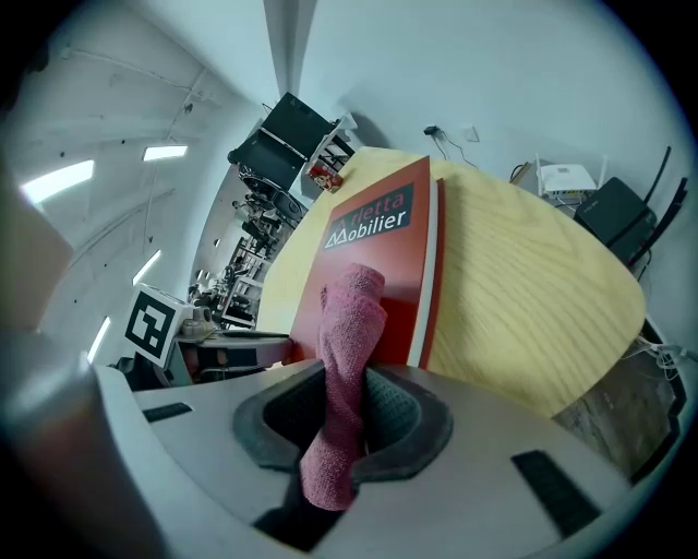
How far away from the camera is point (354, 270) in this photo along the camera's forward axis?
0.359 ft

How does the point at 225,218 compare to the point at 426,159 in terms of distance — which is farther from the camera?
the point at 225,218

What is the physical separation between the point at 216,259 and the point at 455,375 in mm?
6222

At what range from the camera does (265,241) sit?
4242 millimetres

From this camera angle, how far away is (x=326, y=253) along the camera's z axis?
21.9cm

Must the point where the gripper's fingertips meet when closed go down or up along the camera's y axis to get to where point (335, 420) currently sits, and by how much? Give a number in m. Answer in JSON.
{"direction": "down", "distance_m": 0.032}

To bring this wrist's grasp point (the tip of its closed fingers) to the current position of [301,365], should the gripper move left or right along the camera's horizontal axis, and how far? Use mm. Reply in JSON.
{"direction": "left", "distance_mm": 20}

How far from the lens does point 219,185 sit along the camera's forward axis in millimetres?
3417

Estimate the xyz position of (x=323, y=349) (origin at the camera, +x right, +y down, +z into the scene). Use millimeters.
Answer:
(-14, 46, 95)

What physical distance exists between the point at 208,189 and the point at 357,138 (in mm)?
4239

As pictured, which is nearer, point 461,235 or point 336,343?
point 336,343

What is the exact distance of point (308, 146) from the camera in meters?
1.142

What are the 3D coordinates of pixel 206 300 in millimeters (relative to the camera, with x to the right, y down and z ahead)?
(-2747, 506, 2635)

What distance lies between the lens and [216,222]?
395.6 centimetres

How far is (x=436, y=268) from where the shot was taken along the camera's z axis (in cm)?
13.0

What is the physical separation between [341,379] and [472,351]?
0.284 feet

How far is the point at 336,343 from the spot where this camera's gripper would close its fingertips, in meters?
0.019

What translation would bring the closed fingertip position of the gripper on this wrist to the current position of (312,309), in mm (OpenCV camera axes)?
(-34, -12, 86)

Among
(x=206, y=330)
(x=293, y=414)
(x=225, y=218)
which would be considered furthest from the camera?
(x=225, y=218)

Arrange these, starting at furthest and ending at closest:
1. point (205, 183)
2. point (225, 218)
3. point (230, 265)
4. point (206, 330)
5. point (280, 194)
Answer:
point (225, 218) → point (205, 183) → point (230, 265) → point (280, 194) → point (206, 330)

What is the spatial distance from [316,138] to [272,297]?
1358 mm

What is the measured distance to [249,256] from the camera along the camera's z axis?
3042 millimetres

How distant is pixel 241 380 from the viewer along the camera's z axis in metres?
0.062

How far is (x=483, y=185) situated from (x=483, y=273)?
0.297ft

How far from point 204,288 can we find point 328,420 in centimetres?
396.3

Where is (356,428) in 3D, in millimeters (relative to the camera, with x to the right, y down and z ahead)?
(5, 88, 74)

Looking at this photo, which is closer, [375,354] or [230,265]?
[375,354]
